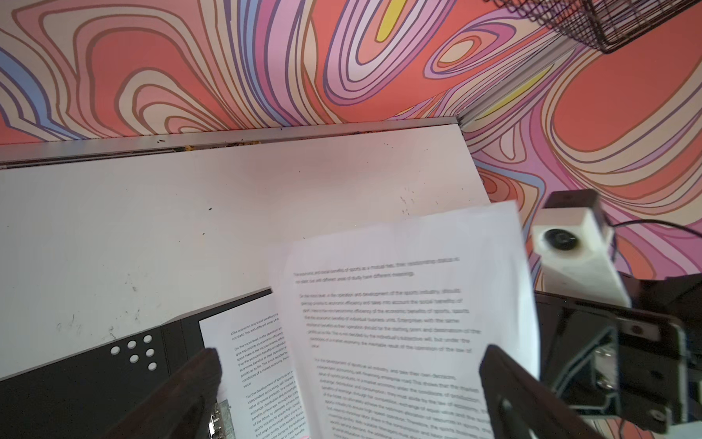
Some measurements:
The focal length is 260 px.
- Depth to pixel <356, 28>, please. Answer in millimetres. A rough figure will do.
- 361 millimeters
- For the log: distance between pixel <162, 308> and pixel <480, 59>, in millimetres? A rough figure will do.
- 695 millimeters
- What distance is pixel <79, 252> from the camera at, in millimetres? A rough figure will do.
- 299 millimeters
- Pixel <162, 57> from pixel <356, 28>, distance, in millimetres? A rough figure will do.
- 244 millimeters
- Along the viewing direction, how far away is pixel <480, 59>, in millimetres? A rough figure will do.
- 555 millimeters
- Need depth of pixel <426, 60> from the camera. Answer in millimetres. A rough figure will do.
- 489 millimeters
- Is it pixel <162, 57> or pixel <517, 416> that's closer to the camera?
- pixel <517, 416>
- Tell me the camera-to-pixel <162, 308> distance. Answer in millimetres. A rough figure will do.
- 323 millimeters
